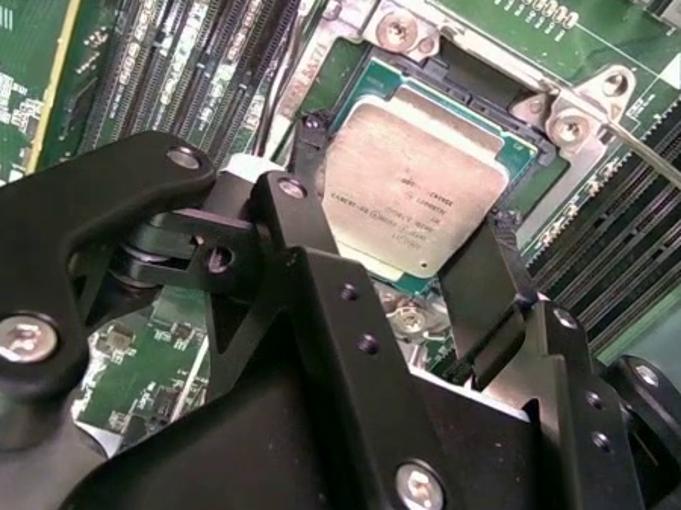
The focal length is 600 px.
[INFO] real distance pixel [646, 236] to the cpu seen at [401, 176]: 2.8 inches
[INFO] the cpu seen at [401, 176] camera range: 5.6 inches
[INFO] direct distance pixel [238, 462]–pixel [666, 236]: 5.4 inches
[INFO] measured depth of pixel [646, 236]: 6.2 inches
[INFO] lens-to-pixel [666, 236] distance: 6.2 inches
